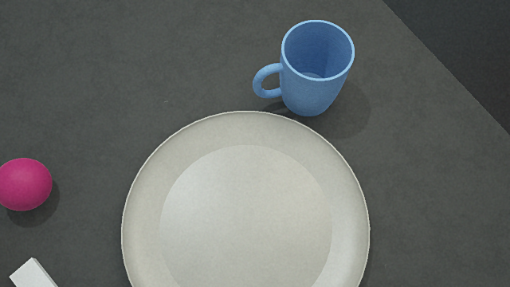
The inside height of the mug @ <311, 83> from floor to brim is 9.2 centimetres.
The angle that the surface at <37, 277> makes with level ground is 0 degrees.
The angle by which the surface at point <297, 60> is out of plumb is 6 degrees.
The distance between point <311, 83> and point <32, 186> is 30.7 centimetres.
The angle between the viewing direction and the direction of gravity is 23 degrees.
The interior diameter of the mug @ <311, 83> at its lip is 7.2 centimetres.
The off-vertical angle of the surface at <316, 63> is 7 degrees.
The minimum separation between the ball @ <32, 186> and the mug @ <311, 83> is 24.2 centimetres.
